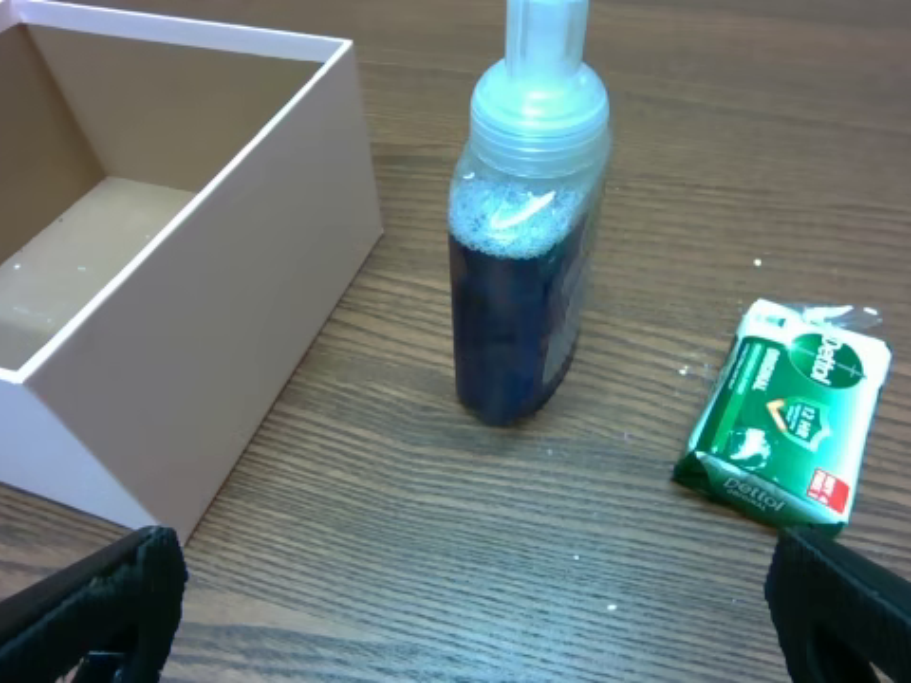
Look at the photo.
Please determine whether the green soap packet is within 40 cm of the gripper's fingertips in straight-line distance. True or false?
True

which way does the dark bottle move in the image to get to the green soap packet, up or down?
Down

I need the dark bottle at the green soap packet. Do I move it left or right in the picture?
Right

